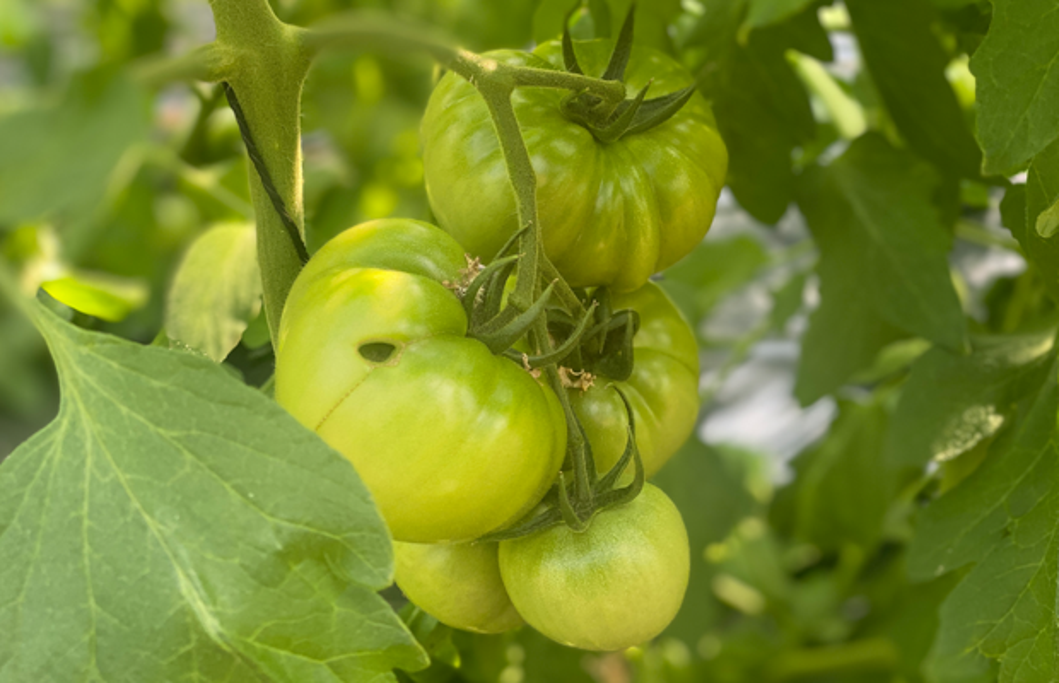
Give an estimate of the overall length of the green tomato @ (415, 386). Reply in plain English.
Along its longest axis, the green tomato @ (415, 386) measures 77 mm.
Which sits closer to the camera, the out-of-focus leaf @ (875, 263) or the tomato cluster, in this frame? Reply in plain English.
Looking at the out-of-focus leaf @ (875, 263) and the tomato cluster, the camera sits closer to the tomato cluster.
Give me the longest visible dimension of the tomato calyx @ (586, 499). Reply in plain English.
The longest visible dimension of the tomato calyx @ (586, 499) is 46 mm.
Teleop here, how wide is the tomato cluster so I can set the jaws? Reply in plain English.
The real-world width of the tomato cluster is close to 104 mm.
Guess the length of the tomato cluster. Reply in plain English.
The estimate for the length of the tomato cluster is 146 mm.
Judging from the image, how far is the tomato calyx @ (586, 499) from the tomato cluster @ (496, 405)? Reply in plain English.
The distance separating the tomato calyx @ (586, 499) and the tomato cluster @ (496, 405) is roughly 40 mm.
